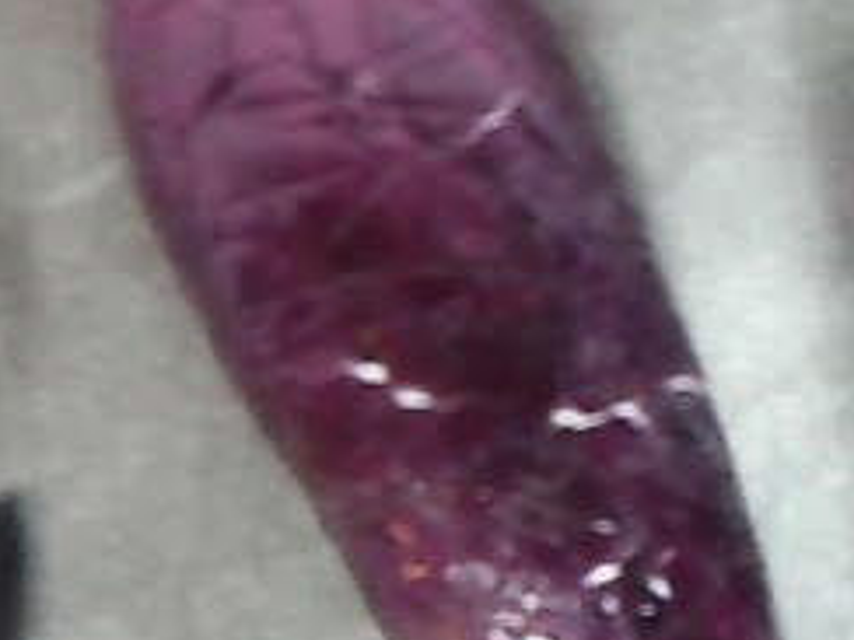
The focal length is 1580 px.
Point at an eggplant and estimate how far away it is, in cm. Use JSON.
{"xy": [400, 225], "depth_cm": 12.8}
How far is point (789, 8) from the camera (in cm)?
16.8
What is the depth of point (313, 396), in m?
0.132
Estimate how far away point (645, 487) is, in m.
0.132
